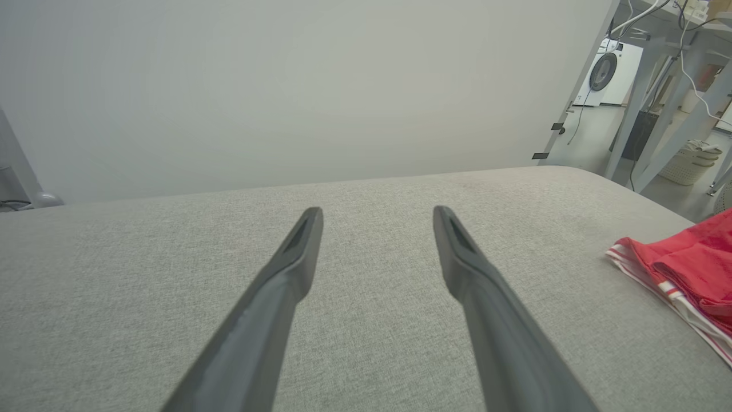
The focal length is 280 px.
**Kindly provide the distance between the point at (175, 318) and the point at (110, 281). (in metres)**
0.07m.

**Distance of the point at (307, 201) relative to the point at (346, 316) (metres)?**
0.17m.

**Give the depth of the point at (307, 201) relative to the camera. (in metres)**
0.34m.

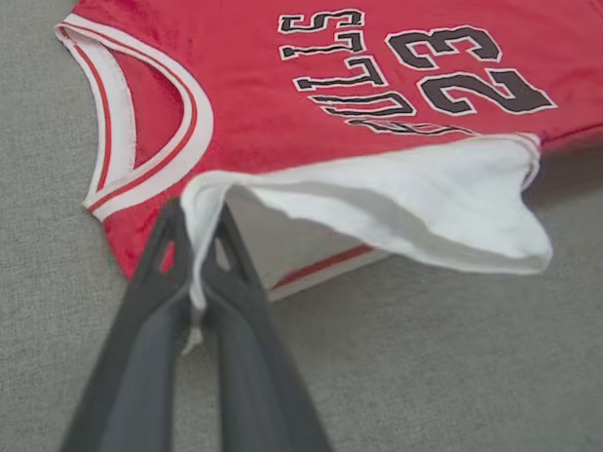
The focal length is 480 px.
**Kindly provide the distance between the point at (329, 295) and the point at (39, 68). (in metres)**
0.23m.

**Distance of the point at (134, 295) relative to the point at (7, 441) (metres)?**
0.16m.

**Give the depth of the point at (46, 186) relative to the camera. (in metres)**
0.23m.

